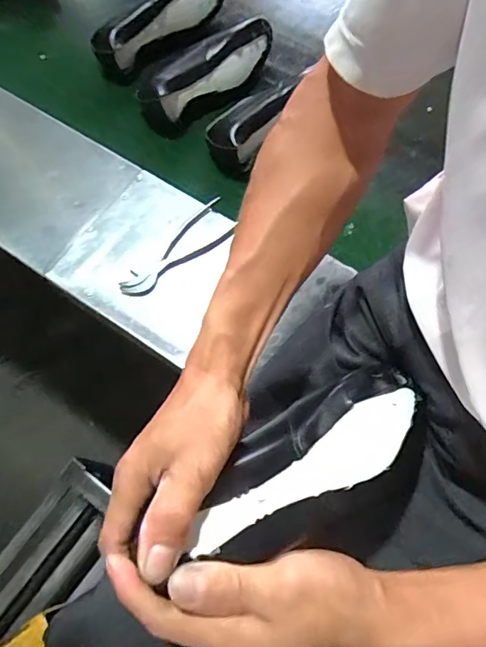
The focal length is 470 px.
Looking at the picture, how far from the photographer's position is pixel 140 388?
1.45 m

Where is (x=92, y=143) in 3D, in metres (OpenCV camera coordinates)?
(-0.236, -0.284, 0.748)

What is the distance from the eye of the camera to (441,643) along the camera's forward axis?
0.27m

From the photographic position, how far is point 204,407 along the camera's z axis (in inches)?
12.10

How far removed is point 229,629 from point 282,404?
204 millimetres

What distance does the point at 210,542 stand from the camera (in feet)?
0.95

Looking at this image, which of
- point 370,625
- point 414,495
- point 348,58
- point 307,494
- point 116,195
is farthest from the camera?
point 116,195

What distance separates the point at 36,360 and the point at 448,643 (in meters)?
1.25

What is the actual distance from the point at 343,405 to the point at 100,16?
1153mm

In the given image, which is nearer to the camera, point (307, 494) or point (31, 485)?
point (307, 494)

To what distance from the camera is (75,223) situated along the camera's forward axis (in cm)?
70.5

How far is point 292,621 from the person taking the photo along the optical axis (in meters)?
0.26

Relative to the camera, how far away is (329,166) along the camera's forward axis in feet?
1.13

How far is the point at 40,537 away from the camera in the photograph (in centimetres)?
98.5

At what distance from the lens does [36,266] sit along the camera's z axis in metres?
0.68

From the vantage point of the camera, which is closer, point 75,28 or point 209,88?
point 209,88

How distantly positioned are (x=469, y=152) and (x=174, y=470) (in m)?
0.25

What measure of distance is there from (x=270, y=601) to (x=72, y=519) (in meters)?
0.85

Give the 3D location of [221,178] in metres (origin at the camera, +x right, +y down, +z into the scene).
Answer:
(-0.033, -0.228, 0.737)

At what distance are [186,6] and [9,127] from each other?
367 mm

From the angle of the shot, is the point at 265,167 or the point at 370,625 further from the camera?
the point at 265,167

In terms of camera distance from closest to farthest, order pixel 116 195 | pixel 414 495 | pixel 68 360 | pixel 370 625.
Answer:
1. pixel 370 625
2. pixel 414 495
3. pixel 116 195
4. pixel 68 360

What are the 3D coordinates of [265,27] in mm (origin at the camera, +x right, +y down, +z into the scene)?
(39, -499, 782)
